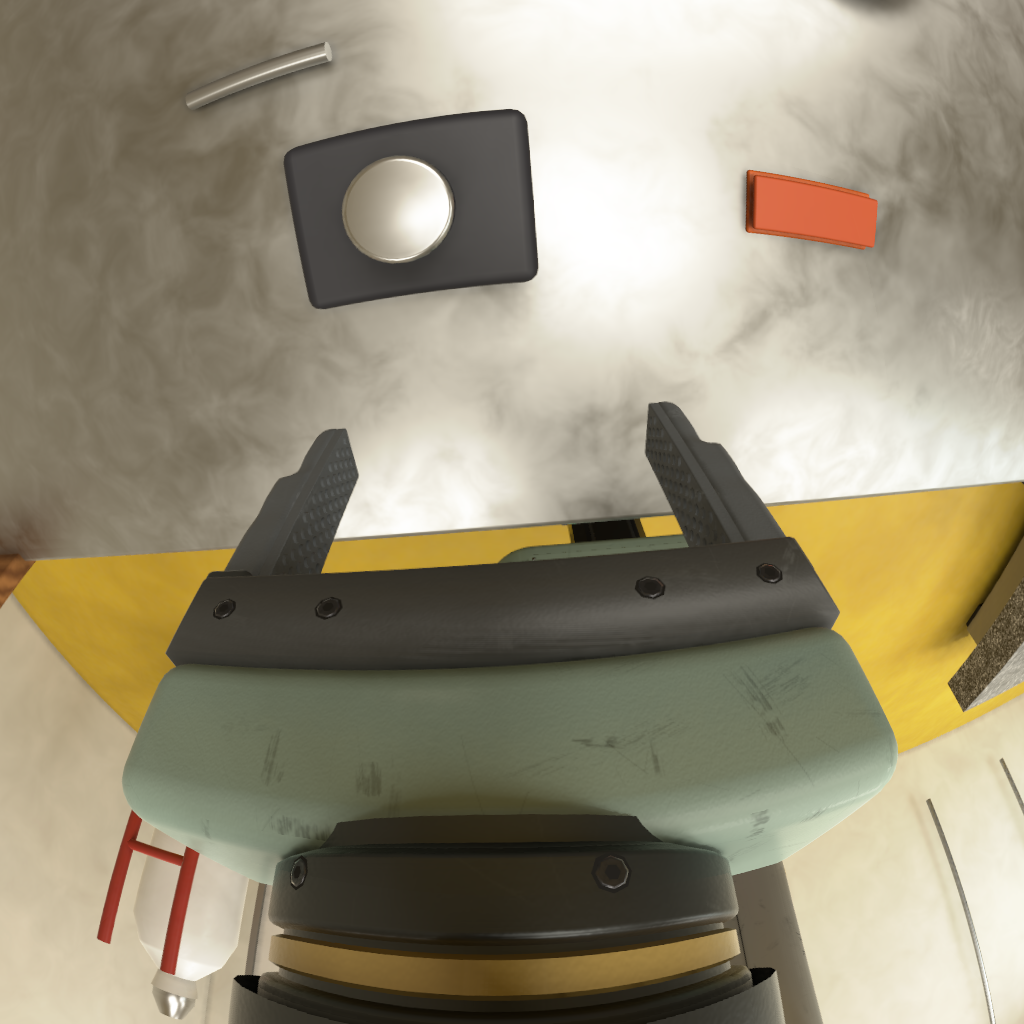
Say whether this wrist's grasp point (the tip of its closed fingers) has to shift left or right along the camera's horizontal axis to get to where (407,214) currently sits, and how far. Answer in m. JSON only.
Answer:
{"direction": "left", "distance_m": 0.054}

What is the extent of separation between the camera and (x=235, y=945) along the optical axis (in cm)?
116.8

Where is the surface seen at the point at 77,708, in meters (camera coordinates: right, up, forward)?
(-2.693, -1.218, 1.999)

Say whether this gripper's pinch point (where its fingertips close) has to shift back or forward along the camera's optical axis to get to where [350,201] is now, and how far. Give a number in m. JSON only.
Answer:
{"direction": "forward", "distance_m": 0.065}

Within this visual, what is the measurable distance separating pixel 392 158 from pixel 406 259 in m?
0.062

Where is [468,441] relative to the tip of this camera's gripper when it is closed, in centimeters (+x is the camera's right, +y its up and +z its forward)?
(-3.1, 3.4, 24.1)

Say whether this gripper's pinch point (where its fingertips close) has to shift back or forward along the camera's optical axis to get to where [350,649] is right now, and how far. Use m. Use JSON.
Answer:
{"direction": "back", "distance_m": 0.096}

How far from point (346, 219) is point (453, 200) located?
0.062 meters

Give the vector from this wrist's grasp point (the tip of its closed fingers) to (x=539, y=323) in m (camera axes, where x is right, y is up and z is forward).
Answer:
(0.025, 0.115, 0.182)

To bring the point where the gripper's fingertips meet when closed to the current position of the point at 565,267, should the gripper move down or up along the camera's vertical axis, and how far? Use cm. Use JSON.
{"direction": "up", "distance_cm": 15.0}

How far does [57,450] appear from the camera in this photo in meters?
0.380

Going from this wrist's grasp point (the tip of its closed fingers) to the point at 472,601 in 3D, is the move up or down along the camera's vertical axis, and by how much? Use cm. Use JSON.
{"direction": "down", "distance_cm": 3.8}

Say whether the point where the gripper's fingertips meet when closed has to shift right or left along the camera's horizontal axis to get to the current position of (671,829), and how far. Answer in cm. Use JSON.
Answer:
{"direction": "right", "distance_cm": 2.2}

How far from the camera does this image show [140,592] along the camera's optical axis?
161.2 centimetres

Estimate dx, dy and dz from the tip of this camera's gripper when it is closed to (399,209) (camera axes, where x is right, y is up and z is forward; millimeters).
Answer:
(-58, 145, 71)

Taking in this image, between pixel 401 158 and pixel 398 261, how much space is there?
0.062 meters

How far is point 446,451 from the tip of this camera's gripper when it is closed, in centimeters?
25.3

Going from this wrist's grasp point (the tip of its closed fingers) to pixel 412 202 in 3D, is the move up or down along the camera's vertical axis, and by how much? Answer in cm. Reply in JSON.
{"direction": "up", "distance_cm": 14.8}

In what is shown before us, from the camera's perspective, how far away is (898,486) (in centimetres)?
44.0

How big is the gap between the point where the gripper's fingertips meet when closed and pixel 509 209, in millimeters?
192
